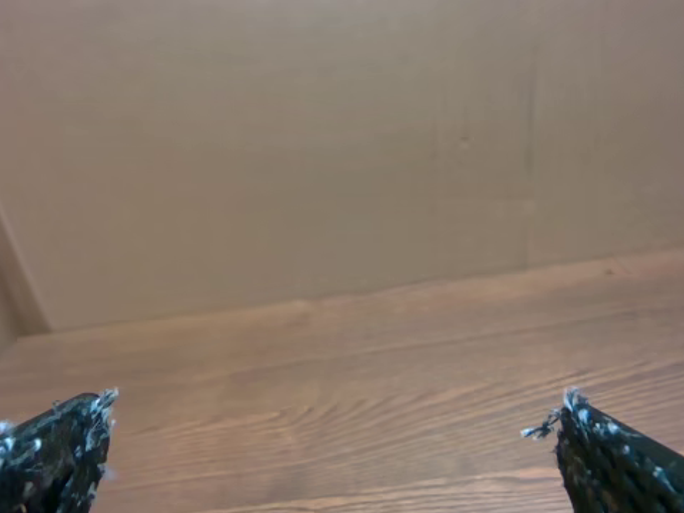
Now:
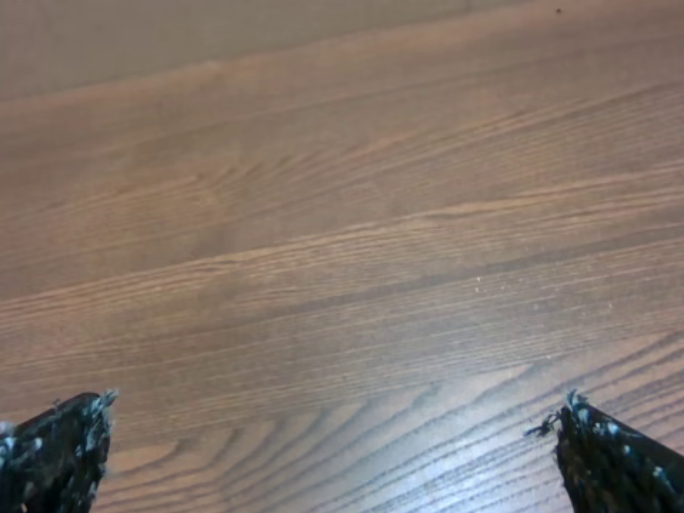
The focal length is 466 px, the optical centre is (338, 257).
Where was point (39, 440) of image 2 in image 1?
on the gripper
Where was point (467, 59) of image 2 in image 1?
[527, 313]
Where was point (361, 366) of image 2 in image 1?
out of view
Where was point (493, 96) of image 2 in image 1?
[554, 352]
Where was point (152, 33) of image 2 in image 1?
[254, 277]
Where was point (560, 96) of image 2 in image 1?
[620, 357]
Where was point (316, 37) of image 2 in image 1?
[390, 285]
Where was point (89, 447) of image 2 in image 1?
on the gripper
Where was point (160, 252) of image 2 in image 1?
[240, 490]
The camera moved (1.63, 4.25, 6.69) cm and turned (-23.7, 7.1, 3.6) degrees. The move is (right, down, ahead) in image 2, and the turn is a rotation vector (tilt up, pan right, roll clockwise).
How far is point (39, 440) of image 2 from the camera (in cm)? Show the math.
In image 1: it moves with the camera, so can't triangulate
Estimated depth ≈ 7.5 cm
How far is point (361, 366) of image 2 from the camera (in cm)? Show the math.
In image 1: out of view, so can't triangulate
Estimated depth ≈ 34.1 cm
